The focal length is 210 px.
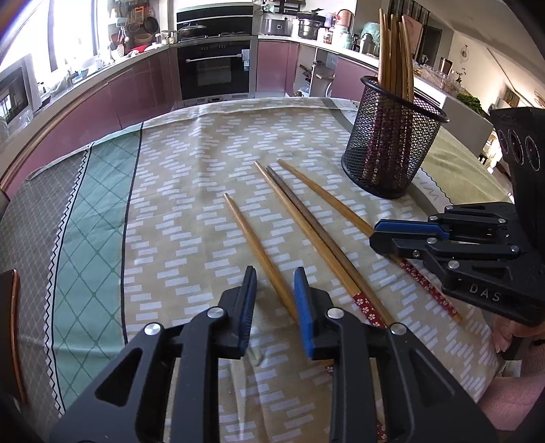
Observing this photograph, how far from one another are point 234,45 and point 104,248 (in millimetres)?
2271

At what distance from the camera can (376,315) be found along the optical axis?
0.374ft

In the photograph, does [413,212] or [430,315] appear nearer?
[430,315]

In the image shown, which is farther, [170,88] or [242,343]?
[170,88]

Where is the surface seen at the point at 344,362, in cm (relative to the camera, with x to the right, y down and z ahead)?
(2.2, 4.4, 5.2)

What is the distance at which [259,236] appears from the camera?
0.148m

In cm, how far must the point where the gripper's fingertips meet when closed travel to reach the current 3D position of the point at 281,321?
3.0

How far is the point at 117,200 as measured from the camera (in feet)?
0.515

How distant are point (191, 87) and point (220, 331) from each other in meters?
2.416

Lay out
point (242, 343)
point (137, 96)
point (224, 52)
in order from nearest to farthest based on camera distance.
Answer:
point (242, 343)
point (137, 96)
point (224, 52)

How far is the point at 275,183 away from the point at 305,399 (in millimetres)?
164

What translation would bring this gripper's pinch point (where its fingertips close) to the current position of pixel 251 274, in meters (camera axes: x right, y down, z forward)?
(-0.012, -0.006, -0.018)

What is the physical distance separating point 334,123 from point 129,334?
32.7 centimetres

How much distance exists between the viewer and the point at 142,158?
0.194 meters

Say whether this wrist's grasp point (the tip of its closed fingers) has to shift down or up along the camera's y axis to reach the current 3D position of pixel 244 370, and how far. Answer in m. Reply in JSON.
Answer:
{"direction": "down", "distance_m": 0.047}

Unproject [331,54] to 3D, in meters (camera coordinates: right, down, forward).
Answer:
(0.412, -1.187, 1.104)

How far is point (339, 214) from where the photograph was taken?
0.167 meters

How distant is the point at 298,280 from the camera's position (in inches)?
4.11

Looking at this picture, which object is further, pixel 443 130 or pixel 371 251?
pixel 443 130

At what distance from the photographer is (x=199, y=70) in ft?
5.440

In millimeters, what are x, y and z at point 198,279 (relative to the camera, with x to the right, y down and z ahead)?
(-48, 37, 124)

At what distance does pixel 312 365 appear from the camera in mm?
97

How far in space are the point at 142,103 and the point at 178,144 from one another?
1.291m

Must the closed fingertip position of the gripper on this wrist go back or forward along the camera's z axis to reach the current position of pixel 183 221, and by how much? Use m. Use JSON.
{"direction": "forward", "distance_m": 0.020}

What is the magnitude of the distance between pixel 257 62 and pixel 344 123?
2131mm

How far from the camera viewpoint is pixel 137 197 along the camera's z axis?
162 millimetres

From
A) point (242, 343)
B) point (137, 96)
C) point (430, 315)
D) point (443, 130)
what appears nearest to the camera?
point (242, 343)
